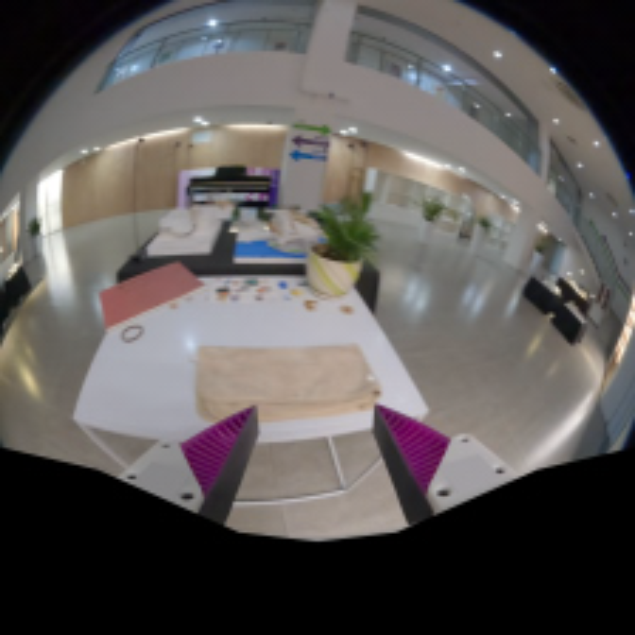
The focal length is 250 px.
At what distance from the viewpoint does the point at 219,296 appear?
2.418 feet

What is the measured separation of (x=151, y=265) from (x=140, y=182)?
5428mm

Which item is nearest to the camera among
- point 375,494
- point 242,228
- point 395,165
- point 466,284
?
point 375,494

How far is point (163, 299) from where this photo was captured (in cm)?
66.5

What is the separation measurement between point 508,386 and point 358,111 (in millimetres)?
4031

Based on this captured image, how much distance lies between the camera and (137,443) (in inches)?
36.60

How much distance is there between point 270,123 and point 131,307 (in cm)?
515.5

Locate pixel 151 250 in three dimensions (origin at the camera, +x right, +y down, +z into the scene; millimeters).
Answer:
(-805, -318, 971)

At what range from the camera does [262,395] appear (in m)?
0.471

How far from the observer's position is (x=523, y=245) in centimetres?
504.7

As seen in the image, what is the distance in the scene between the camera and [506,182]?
3.575 m

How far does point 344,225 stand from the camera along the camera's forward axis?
0.695 metres

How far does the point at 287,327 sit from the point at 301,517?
2.887ft

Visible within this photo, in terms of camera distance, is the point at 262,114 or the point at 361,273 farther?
the point at 262,114

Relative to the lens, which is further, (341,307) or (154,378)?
(341,307)

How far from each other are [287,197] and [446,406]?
348.2 centimetres

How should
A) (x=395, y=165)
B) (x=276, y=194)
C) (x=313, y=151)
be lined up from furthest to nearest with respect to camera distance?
(x=395, y=165), (x=276, y=194), (x=313, y=151)

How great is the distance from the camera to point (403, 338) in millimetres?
2079

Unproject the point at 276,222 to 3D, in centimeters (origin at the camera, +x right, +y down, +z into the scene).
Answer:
(-27.1, -61.5, 152.8)

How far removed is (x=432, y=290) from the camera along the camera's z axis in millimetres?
3006

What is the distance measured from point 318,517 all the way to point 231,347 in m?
0.896

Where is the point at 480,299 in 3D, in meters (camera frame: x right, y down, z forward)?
(2.433, -0.263, 3.132)
